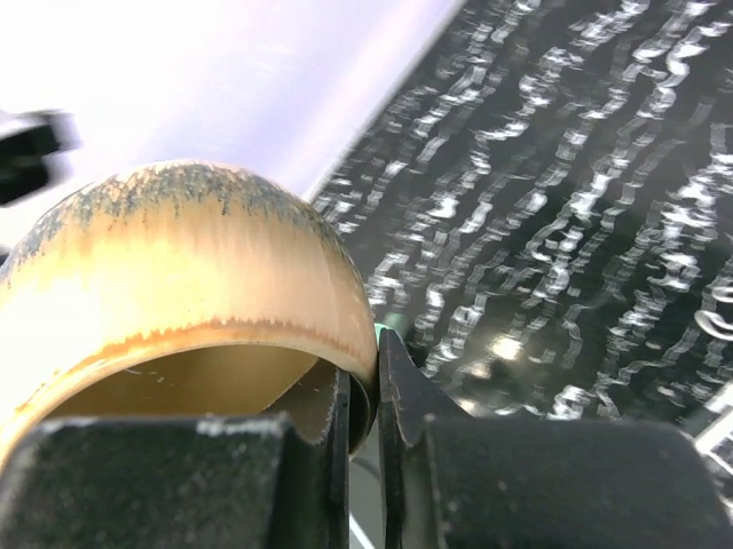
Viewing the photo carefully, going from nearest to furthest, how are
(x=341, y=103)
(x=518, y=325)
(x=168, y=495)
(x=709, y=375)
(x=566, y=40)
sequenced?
(x=168, y=495), (x=709, y=375), (x=518, y=325), (x=566, y=40), (x=341, y=103)

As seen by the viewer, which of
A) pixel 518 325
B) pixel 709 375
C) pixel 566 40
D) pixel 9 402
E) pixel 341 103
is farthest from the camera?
pixel 341 103

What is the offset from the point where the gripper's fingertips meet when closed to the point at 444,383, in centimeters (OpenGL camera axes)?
(10.0, -11.9, -44.5)

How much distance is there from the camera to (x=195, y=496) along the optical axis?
0.030 meters

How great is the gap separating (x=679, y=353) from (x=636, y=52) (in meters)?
0.404

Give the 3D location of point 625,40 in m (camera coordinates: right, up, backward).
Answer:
(0.348, 0.327, -0.605)

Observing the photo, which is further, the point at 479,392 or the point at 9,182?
the point at 479,392

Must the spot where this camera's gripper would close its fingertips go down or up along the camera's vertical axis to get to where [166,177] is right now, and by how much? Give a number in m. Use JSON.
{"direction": "up", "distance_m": 0.043}

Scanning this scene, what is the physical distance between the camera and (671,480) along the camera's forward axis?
0.031 m

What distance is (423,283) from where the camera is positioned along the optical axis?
2.148 ft

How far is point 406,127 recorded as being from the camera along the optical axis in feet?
2.479

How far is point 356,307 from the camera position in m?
0.117

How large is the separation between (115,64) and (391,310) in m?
0.491

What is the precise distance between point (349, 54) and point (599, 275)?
21.32 inches

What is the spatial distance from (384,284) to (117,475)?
65.8 centimetres

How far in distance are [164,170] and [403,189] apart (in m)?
0.637

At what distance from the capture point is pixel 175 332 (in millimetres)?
84

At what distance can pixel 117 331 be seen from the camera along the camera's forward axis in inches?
3.27

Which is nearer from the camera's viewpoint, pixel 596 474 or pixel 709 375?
pixel 596 474

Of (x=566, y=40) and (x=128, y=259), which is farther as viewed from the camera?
(x=566, y=40)

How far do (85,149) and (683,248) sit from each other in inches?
29.92

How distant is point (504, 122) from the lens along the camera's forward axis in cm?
66.3

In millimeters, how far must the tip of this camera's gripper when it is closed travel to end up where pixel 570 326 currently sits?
458

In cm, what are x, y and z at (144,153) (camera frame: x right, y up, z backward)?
(-33.2, 18.5, -65.3)

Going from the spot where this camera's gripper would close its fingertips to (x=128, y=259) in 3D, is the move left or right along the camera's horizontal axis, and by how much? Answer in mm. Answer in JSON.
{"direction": "left", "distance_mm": 46}

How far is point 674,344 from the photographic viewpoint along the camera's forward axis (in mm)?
479

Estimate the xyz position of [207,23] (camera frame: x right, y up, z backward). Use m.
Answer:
(-0.222, 0.348, -0.603)
